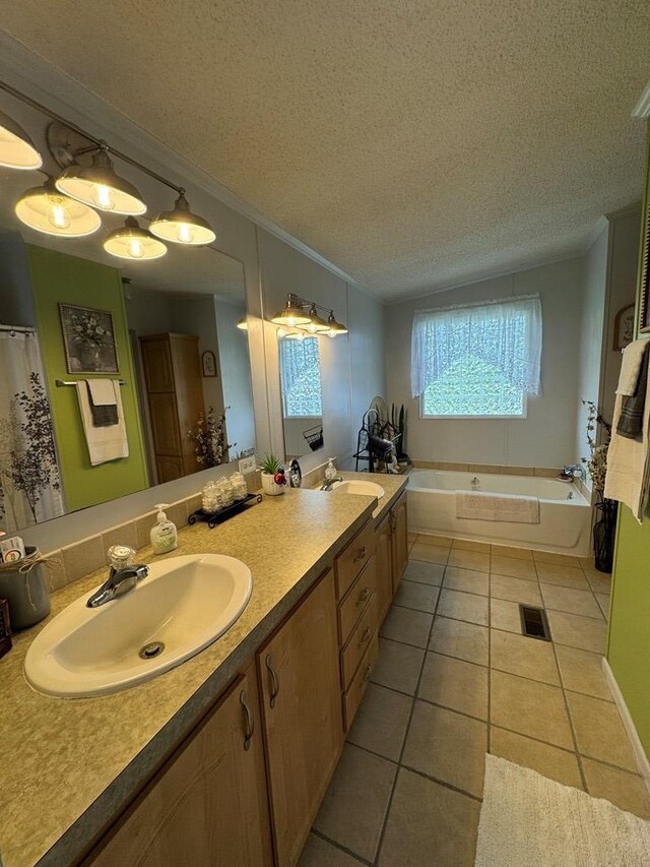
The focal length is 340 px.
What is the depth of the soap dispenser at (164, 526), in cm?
118.4
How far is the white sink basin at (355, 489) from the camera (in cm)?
224.2
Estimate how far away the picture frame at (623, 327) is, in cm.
234.8
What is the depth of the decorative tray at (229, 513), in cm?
143.9
